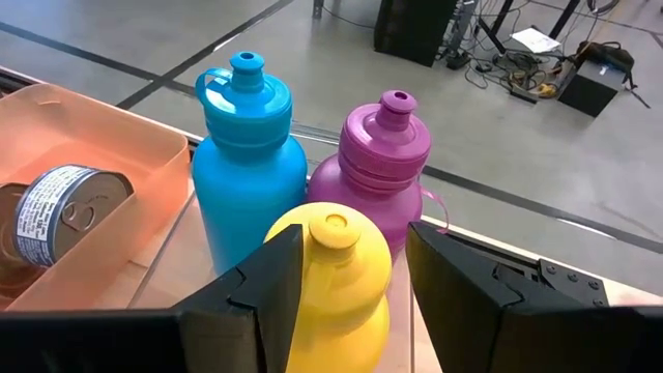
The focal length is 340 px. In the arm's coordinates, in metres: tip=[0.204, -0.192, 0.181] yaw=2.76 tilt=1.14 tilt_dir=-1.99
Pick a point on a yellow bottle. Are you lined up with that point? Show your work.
Yellow bottle: pixel (330, 280)
Where the gripper would land, going straight down: (362, 240)
Error right in the image ≈ -0.009 m
Error up in the image ≈ -0.011 m
Image right, in the arm's axes = (cos(yaw), sin(yaw)) = (cos(2.76), sin(2.76)) = (-0.928, 0.372)
Image up, in the arm's axes = (-sin(yaw), cos(yaw)) = (-0.372, -0.928)
Move = error right × image right + error up × image up = -0.009 × (-0.928, 0.372) + (-0.011) × (-0.372, -0.928) = (0.012, 0.007) m
Target = tip + move = (0.204, -0.192) + (0.012, 0.007) = (0.216, -0.185) m
Distance to move = √(0.012² + 0.007²) = 0.014 m
Lined up (within 0.02 m)? 0.014 < 0.02, so yes
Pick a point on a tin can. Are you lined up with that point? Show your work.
Tin can: pixel (59, 203)
Where the gripper would land, going straight down: (362, 240)
Error right in the image ≈ -0.188 m
Error up in the image ≈ 0.086 m
Image right, in the arm's axes = (cos(yaw), sin(yaw)) = (cos(2.76), sin(2.76)) = (-0.928, 0.372)
Image up, in the arm's axes = (-sin(yaw), cos(yaw)) = (-0.372, -0.928)
Move = error right × image right + error up × image up = -0.188 × (-0.928, 0.372) + 0.086 × (-0.372, -0.928) = (0.142, -0.150) m
Target = tip + move = (0.204, -0.192) + (0.142, -0.150) = (0.346, -0.342) m
Distance to move = √(0.142² + (-0.150)²) = 0.207 m
Lined up (within 0.02 m)? 0.207 ≥ 0.02, so no
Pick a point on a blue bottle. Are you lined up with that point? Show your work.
Blue bottle: pixel (249, 170)
Where the gripper would land, going straight down: (362, 240)
Error right in the image ≈ -0.053 m
Error up in the image ≈ 0.077 m
Image right, in the arm's axes = (cos(yaw), sin(yaw)) = (cos(2.76), sin(2.76)) = (-0.928, 0.372)
Image up, in the arm's axes = (-sin(yaw), cos(yaw)) = (-0.372, -0.928)
Move = error right × image right + error up × image up = -0.053 × (-0.928, 0.372) + 0.077 × (-0.372, -0.928) = (0.021, -0.091) m
Target = tip + move = (0.204, -0.192) + (0.021, -0.091) = (0.225, -0.283) m
Distance to move = √(0.021² + (-0.091)²) = 0.093 m
Lined up (within 0.02 m)? 0.093 ≥ 0.02, so no
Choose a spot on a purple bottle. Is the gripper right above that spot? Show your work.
Purple bottle: pixel (375, 165)
Where the gripper would land, going straight down: (362, 240)
Error right in the image ≈ 0.013 m
Error up in the image ≈ 0.060 m
Image right, in the arm's axes = (cos(yaw), sin(yaw)) = (cos(2.76), sin(2.76)) = (-0.928, 0.372)
Image up, in the arm's axes = (-sin(yaw), cos(yaw)) = (-0.372, -0.928)
Move = error right × image right + error up × image up = 0.013 × (-0.928, 0.372) + 0.060 × (-0.372, -0.928) = (-0.034, -0.051) m
Target = tip + move = (0.204, -0.192) + (-0.034, -0.051) = (0.170, -0.243) m
Distance to move = √((-0.034)² + (-0.051)²) = 0.061 m
Lined up (within 0.02 m)? 0.061 ≥ 0.02, so no
